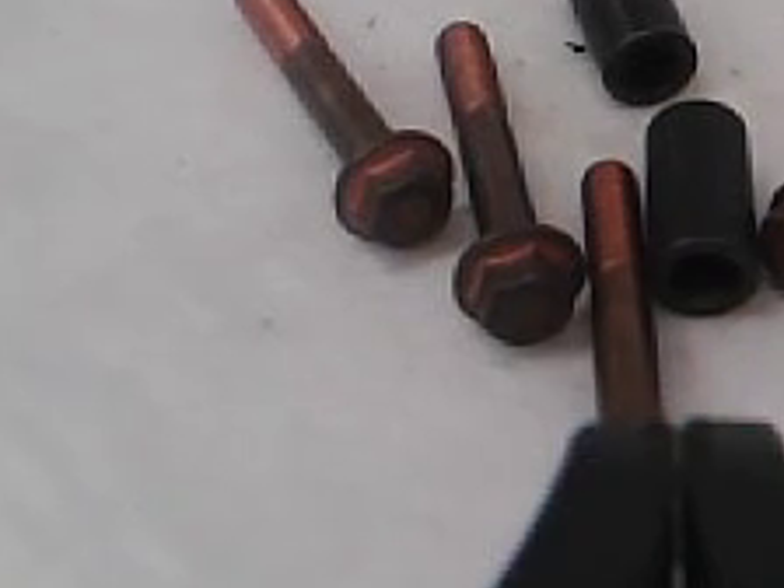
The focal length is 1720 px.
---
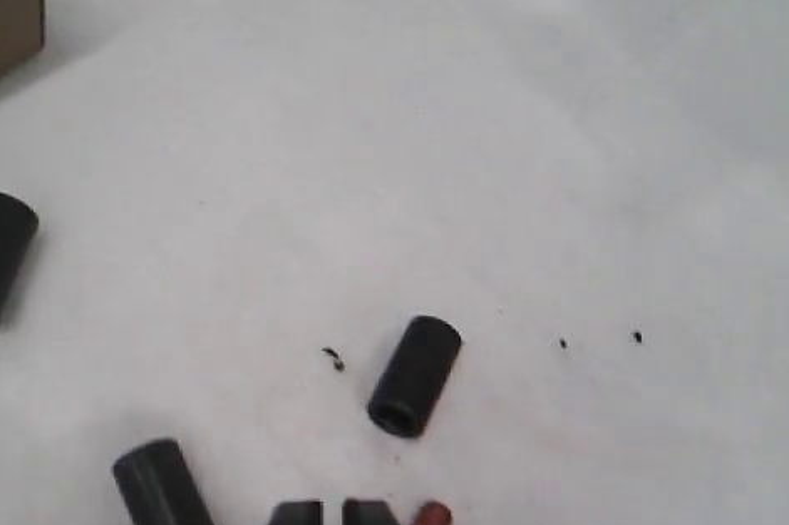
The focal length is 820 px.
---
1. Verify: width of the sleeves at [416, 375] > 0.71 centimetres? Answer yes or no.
yes
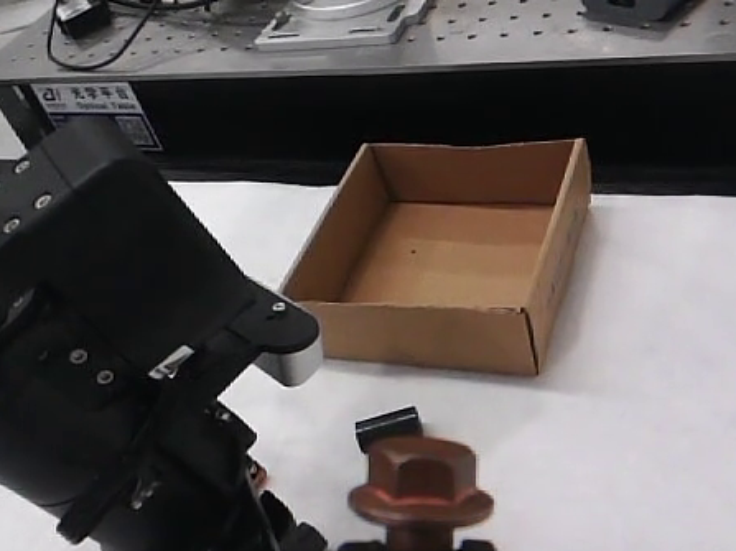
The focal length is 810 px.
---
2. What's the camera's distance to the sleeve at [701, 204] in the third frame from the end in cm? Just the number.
26.6
